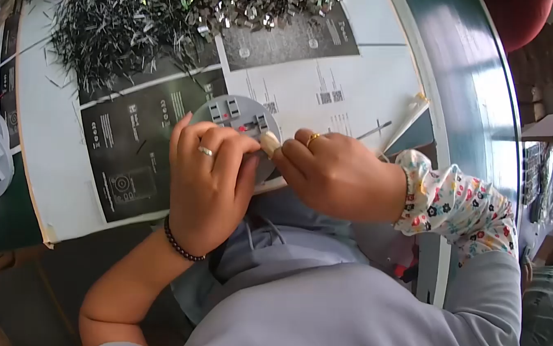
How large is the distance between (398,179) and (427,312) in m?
0.13

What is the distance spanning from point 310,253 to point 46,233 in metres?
0.40

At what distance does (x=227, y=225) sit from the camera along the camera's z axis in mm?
232

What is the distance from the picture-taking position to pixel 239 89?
0.28m

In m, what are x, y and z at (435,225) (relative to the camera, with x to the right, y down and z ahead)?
(0.169, 0.053, 0.223)

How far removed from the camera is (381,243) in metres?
1.49

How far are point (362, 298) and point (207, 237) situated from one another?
0.506 feet

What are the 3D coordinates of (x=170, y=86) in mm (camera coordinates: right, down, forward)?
(-117, -99, 255)

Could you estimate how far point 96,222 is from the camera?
243mm

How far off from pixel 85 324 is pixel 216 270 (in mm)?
227

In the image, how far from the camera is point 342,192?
212 mm

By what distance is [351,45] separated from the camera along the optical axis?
1.000 feet

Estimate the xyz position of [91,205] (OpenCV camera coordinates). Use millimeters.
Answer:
(-220, 39, 239)

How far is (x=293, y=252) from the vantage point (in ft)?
1.26

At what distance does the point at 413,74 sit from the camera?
0.33m

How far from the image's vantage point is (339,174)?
0.21 m
